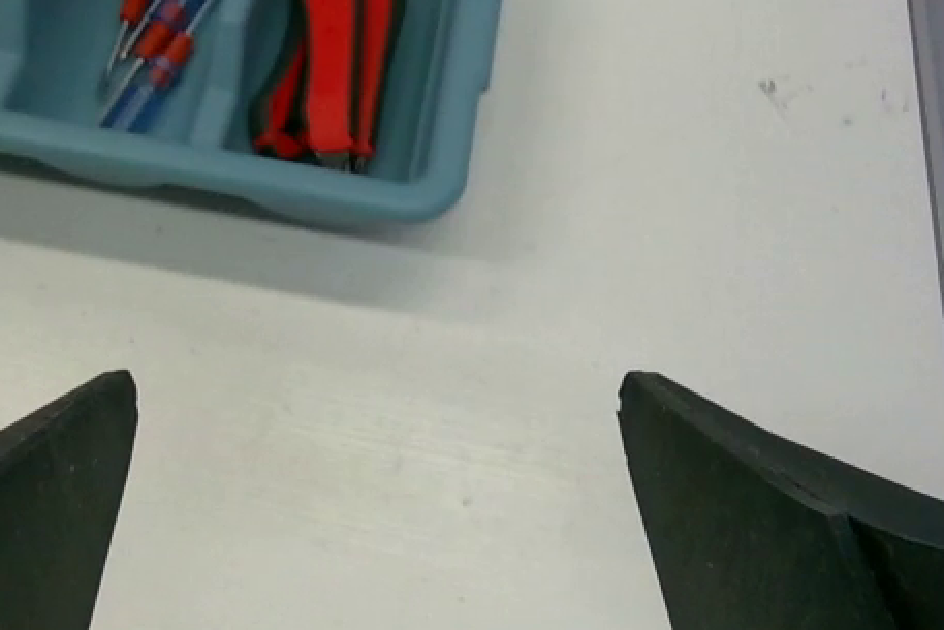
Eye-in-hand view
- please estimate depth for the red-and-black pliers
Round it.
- roughly 45 cm
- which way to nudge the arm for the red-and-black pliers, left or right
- left
